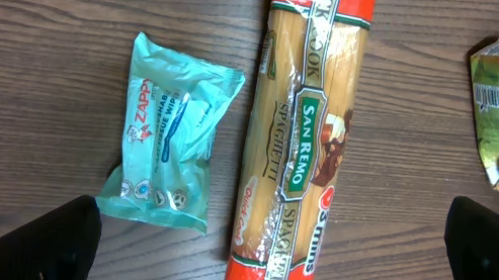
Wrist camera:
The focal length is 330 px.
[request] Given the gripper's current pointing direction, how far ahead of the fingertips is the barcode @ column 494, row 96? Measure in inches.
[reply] ~7.0 in
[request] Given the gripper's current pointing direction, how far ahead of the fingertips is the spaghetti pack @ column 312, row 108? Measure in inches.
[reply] ~5.0 in
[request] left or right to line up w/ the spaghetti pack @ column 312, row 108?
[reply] Right
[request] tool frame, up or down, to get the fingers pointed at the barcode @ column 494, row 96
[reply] Down
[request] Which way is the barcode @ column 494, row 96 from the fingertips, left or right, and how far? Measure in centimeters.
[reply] Right 19.0 cm
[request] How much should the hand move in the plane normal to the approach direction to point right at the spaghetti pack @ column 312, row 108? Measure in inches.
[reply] Right 1.2 in and down 1.2 in
